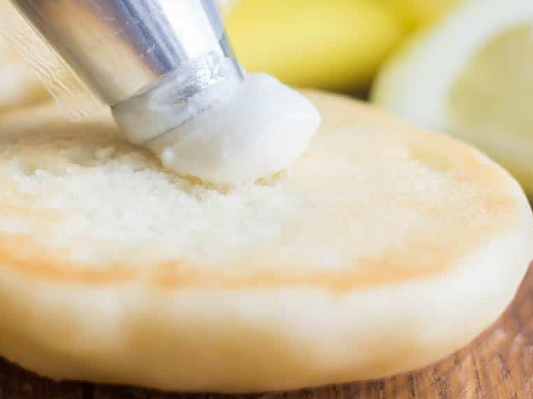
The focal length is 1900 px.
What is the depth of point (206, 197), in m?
0.17
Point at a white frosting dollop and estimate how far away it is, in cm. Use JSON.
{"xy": [242, 135], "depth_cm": 17.4}
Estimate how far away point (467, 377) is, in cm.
17.4
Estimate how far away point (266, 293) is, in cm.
15.8
